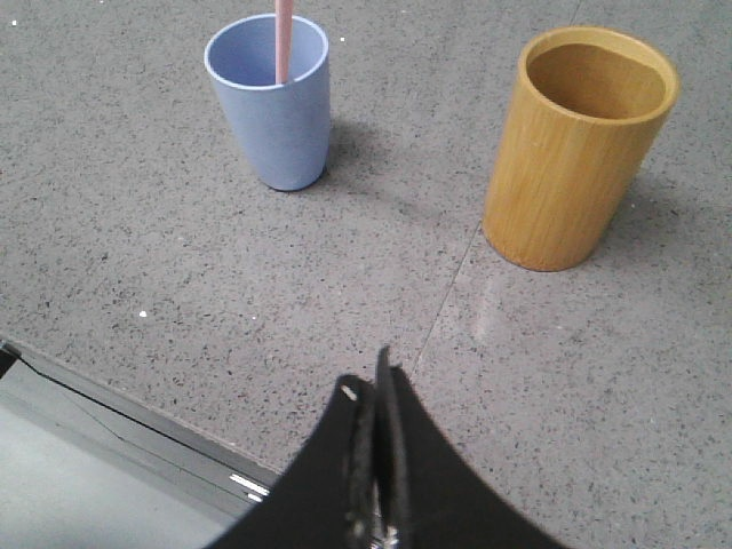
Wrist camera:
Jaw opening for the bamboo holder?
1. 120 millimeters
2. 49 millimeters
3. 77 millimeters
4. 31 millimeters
3
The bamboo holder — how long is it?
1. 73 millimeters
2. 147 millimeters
2
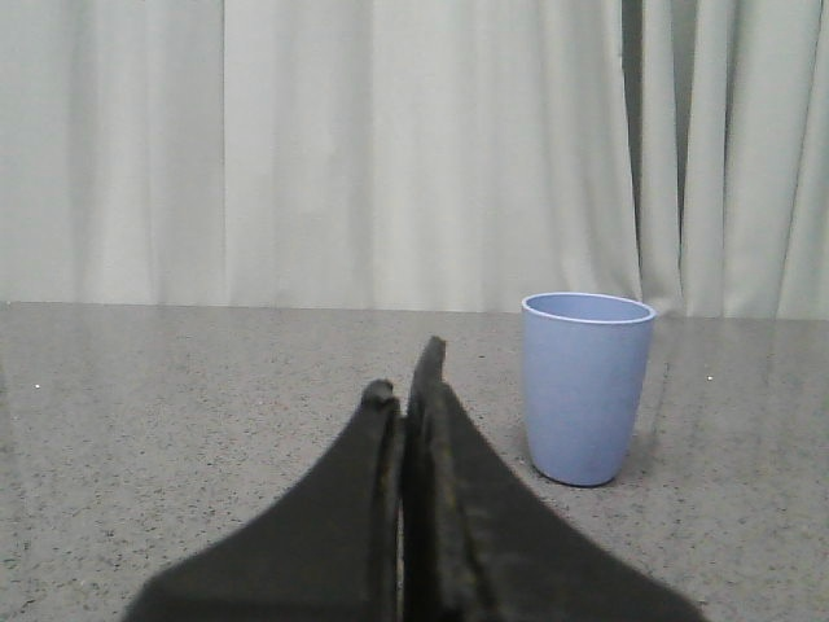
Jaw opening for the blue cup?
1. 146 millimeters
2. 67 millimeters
2
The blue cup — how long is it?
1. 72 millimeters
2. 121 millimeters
2
